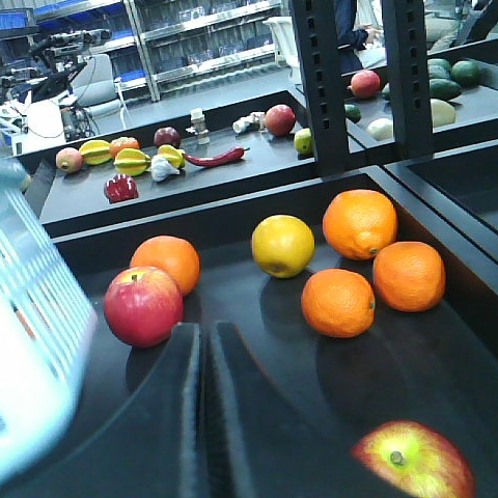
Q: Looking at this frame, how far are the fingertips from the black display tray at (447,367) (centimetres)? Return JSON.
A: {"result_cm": 43.2}
